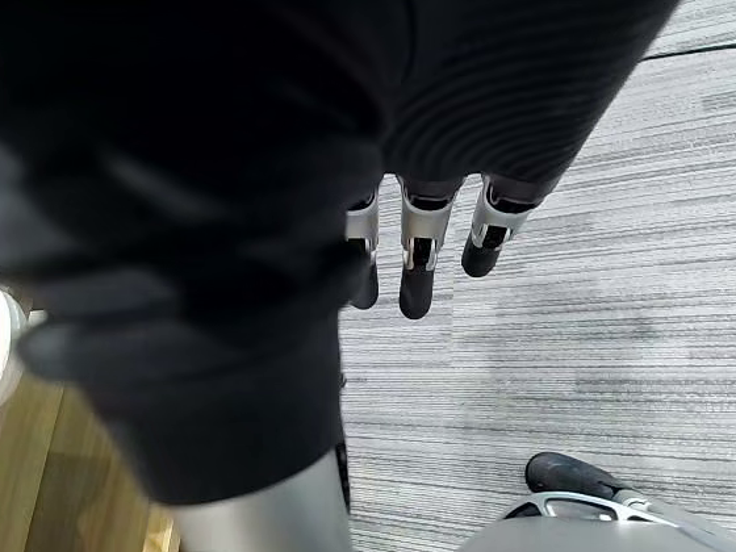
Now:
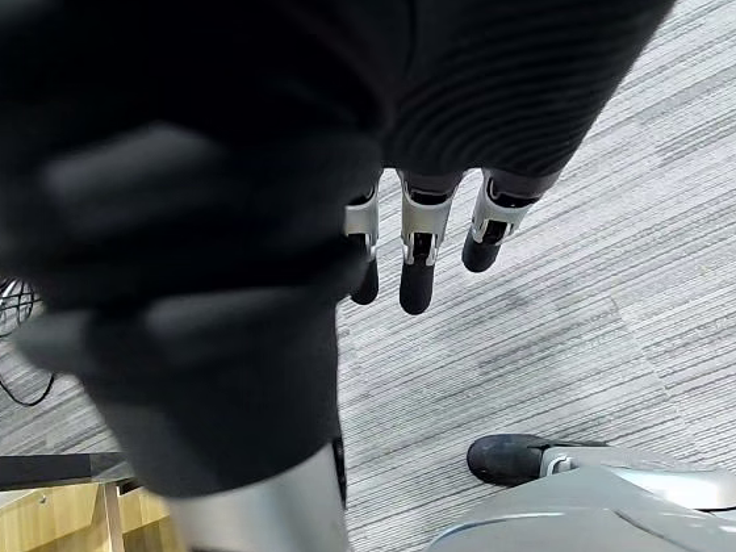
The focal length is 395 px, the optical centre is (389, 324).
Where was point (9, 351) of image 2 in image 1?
hidden
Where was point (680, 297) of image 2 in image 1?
out of view
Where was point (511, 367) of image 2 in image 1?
[613, 397]
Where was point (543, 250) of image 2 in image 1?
[702, 290]
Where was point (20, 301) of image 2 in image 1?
hidden
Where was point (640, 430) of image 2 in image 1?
[730, 516]
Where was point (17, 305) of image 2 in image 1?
hidden
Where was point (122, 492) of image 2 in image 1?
hidden
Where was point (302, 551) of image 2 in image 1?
on the gripper
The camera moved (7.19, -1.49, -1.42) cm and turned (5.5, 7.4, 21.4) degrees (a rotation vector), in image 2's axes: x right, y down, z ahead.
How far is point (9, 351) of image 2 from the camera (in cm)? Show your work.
Same point in image 1: hidden, so can't triangulate
Estimated depth ≈ 88.7 cm
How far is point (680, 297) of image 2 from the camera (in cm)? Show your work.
Same point in image 1: out of view, so can't triangulate
Estimated depth ≈ 48.1 cm
